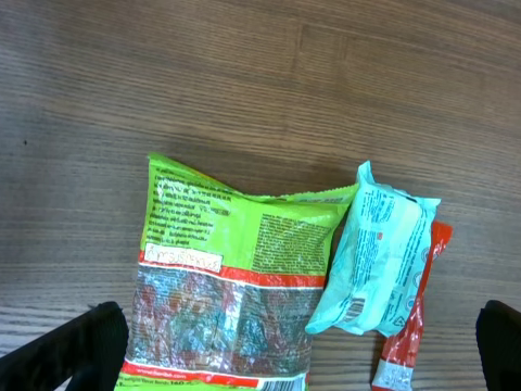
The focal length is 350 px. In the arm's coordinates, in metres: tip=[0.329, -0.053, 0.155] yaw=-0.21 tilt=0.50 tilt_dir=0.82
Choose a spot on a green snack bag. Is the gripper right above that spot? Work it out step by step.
Green snack bag: pixel (233, 254)
Spot straight below the gripper: (245, 240)
Offset right in the picture ~ -0.007 m
Offset up in the picture ~ -0.009 m
Picture right, in the arm's axes = (cos(yaw), sin(yaw)) = (cos(-0.21), sin(-0.21)) = (0.978, -0.208)
Picture up, in the arm's axes = (-sin(yaw), cos(yaw)) = (0.208, 0.978)
Move = offset right * picture right + offset up * picture up = -0.007 * (0.978, -0.208) + (-0.009) * (0.208, 0.978) = (-0.009, -0.007) m
Target = tip + move = (0.329, -0.053) + (-0.009, -0.007) = (0.320, -0.060) m
Length of the move = sqrt((-0.009)**2 + (-0.007)**2) = 0.011 m
Lined up (within 0.02 m)? 0.011 < 0.02, so yes
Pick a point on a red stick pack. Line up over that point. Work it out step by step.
Red stick pack: pixel (401, 351)
Spot straight below the gripper: (245, 240)
Offset right in the picture ~ 0.125 m
Offset up in the picture ~ -0.097 m
Picture right, in the arm's axes = (cos(yaw), sin(yaw)) = (cos(-0.21), sin(-0.21)) = (0.978, -0.208)
Picture up, in the arm's axes = (-sin(yaw), cos(yaw)) = (0.208, 0.978)
Move = offset right * picture right + offset up * picture up = 0.125 * (0.978, -0.208) + (-0.097) * (0.208, 0.978) = (0.102, -0.121) m
Target = tip + move = (0.329, -0.053) + (0.102, -0.121) = (0.431, -0.174) m
Length of the move = sqrt(0.102**2 + (-0.121)**2) = 0.158 m
Lined up before the move (within 0.02 m)? 0.158 >= 0.02, so no
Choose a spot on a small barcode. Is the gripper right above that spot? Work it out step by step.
Small barcode: pixel (354, 310)
Spot straight below the gripper: (245, 240)
Offset right in the picture ~ 0.074 m
Offset up in the picture ~ -0.051 m
Picture right, in the arm's axes = (cos(yaw), sin(yaw)) = (cos(-0.21), sin(-0.21)) = (0.978, -0.208)
Picture up, in the arm's axes = (-sin(yaw), cos(yaw)) = (0.208, 0.978)
Move = offset right * picture right + offset up * picture up = 0.074 * (0.978, -0.208) + (-0.051) * (0.208, 0.978) = (0.062, -0.065) m
Target = tip + move = (0.329, -0.053) + (0.062, -0.065) = (0.391, -0.118) m
Length of the move = sqrt(0.062**2 + (-0.065)**2) = 0.090 m
Lined up (within 0.02 m)? 0.090 >= 0.02, so no
